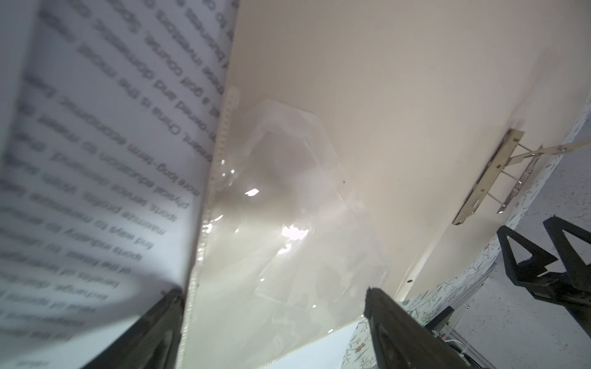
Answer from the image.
quick check: the printed sheet @ (95,153) left or right of the tool tip -> left
Find how much the printed sheet @ (95,153) is above or below the end effector axis, per the wrist camera. Give it in inches. Roughly is fine. Spell it out. -> up: three inches
